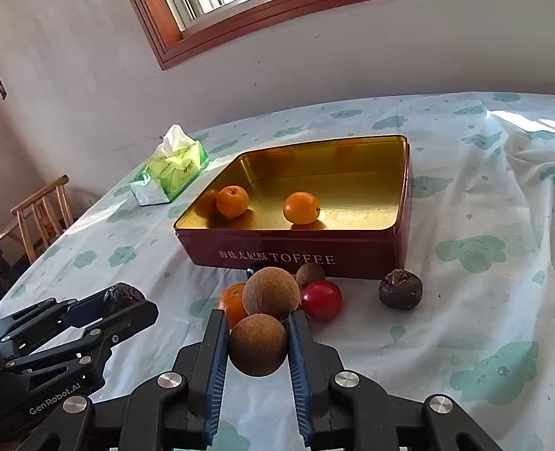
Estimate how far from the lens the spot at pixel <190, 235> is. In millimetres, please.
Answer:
323 millimetres.
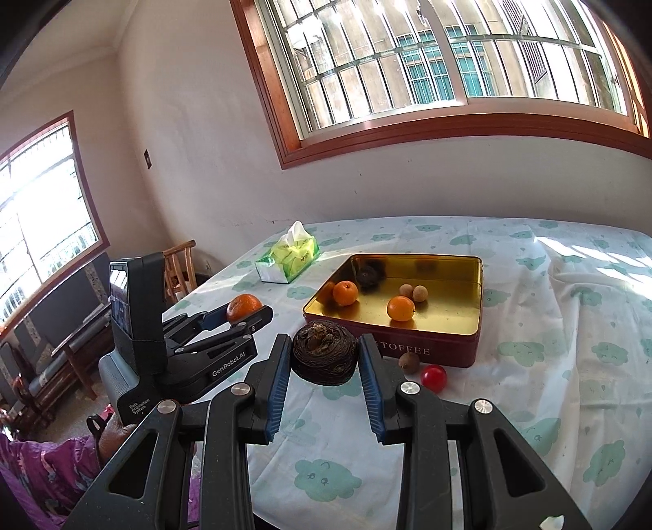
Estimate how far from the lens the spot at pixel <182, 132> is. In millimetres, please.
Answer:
1329 millimetres.
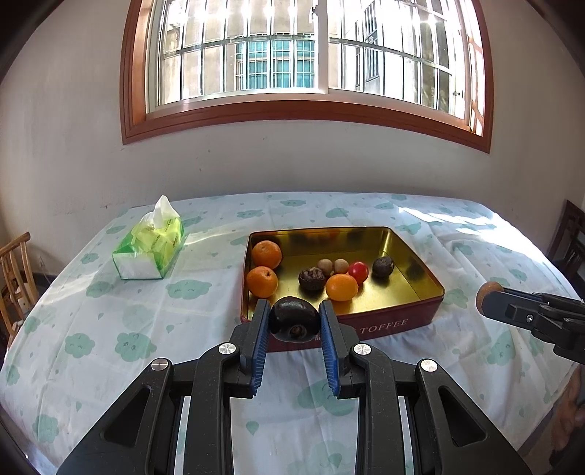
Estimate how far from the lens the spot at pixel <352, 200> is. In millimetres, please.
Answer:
609 millimetres.
